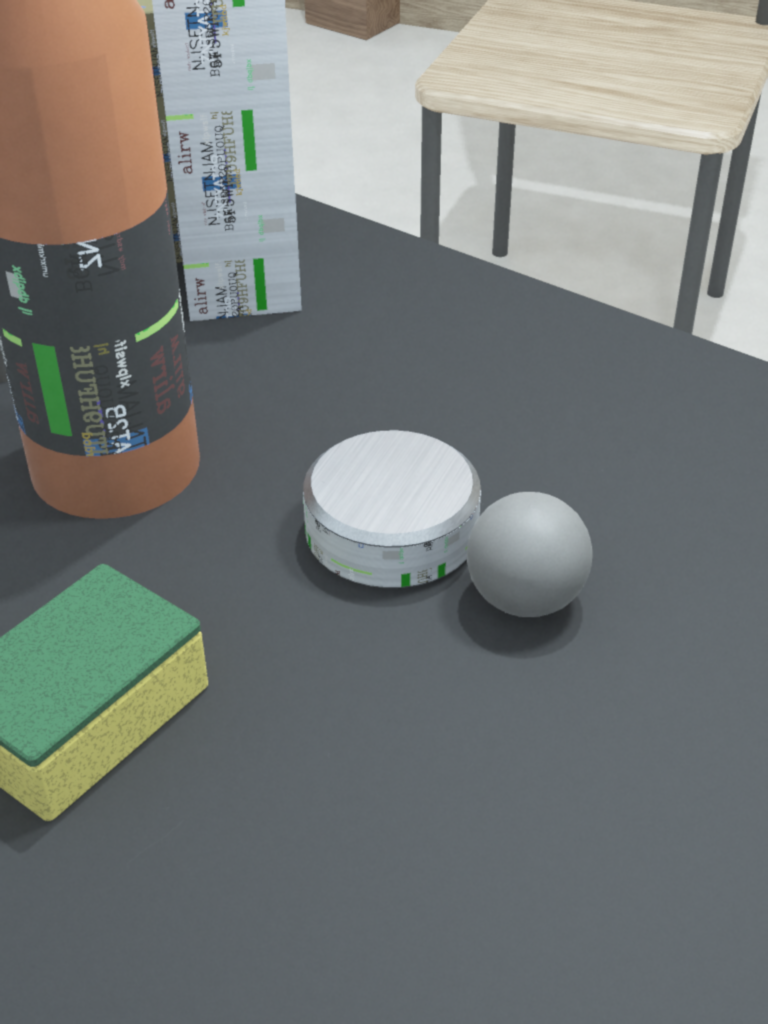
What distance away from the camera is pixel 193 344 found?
785mm

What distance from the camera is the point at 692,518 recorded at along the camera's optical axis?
66.5cm

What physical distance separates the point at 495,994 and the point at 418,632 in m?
0.179

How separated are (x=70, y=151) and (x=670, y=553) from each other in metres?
0.332

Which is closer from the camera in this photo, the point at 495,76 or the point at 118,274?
the point at 118,274

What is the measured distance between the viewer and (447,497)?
2.049ft

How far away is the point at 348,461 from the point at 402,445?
29 millimetres

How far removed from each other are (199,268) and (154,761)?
0.337 meters

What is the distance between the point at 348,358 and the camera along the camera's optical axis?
77.3 centimetres

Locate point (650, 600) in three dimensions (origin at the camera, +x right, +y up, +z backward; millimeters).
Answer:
(125, -41, -622)

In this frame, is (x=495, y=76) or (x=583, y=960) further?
(x=495, y=76)

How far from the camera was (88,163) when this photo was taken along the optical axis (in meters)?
0.547

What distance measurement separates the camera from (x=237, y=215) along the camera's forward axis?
30.03 inches

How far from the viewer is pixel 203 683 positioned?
1.892ft

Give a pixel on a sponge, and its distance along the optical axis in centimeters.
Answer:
(90, 685), 52.9 centimeters

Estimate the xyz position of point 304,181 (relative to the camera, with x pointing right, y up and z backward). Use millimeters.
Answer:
(-153, 636, -2559)

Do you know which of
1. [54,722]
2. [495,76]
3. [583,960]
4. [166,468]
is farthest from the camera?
[495,76]

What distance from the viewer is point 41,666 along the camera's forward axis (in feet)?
1.763
